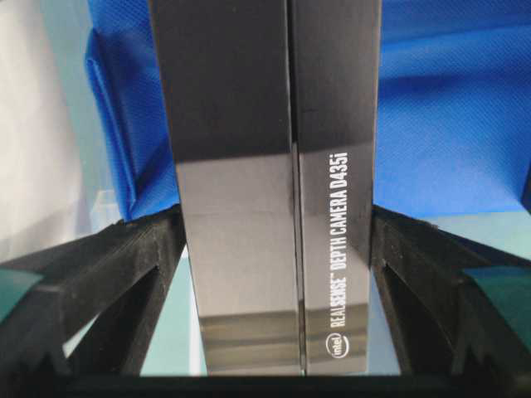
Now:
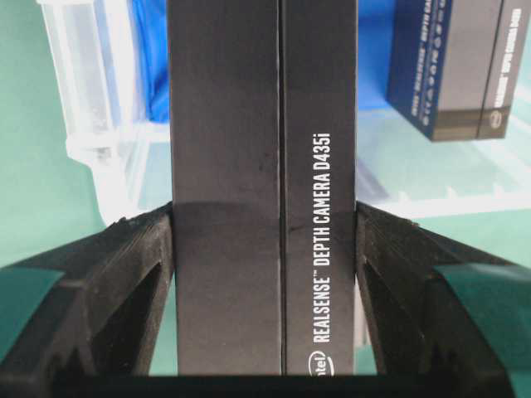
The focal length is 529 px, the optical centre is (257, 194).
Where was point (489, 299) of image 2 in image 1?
on the gripper
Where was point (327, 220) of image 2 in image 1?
moved
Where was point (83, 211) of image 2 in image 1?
hidden
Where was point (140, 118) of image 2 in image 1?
hidden
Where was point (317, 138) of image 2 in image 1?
moved
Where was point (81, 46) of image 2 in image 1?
out of view
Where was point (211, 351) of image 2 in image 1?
out of view
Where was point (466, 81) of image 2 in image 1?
out of view
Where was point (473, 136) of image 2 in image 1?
out of view
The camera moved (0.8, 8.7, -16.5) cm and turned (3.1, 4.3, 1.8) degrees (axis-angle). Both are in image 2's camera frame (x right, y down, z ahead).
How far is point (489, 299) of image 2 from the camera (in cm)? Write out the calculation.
Match in image 1: it moves with the camera, so can't triangulate
Depth ≈ 9.1 cm
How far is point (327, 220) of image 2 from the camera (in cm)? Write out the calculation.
Match in image 1: it moved, so can't triangulate
Depth ≈ 15.5 cm
